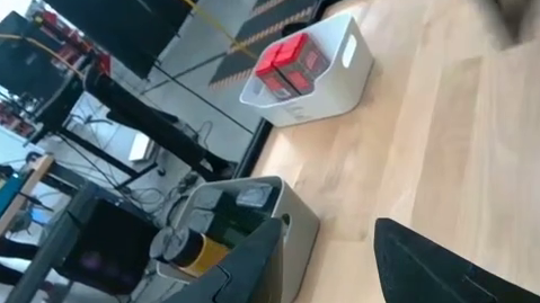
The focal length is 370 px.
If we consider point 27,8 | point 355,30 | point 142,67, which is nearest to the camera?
point 355,30

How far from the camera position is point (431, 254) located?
0.247 feet

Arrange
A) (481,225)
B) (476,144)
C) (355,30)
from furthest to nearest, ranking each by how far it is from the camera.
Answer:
(355,30) > (476,144) > (481,225)

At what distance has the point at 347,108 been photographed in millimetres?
533

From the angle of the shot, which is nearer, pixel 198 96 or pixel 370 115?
pixel 370 115

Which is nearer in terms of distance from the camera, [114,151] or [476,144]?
[476,144]

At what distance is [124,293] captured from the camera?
94.23 inches

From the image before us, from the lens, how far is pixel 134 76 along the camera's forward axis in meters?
5.099

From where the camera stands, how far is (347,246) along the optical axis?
0.399 m

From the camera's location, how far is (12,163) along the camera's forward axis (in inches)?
106.03

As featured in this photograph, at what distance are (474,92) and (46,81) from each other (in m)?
3.332

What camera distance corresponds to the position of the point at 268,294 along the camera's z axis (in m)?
0.082

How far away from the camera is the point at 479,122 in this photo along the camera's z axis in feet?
1.236

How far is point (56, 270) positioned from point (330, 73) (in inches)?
91.87

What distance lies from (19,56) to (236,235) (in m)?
3.219

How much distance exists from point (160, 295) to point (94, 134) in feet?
6.510

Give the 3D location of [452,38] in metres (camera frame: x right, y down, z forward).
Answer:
(0.244, -0.150, 0.481)

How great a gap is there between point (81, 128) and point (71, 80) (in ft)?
2.517

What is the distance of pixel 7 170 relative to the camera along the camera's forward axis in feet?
8.496

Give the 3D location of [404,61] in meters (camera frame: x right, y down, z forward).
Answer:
(0.194, -0.129, 0.522)

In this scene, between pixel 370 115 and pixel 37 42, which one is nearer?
pixel 370 115

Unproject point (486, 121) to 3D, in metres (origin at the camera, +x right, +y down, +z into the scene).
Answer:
(0.228, -0.032, 0.372)

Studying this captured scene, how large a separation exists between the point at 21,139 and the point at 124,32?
2.155 m
